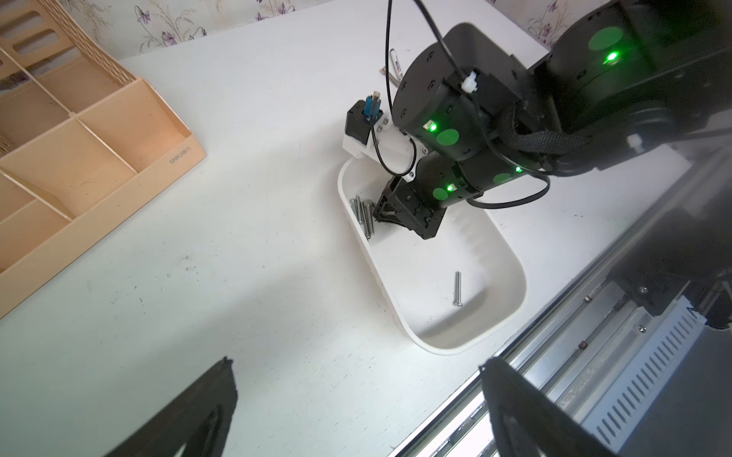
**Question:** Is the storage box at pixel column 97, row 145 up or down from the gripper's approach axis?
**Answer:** Up.

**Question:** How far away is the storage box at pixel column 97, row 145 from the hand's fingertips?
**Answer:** 41.3 centimetres.

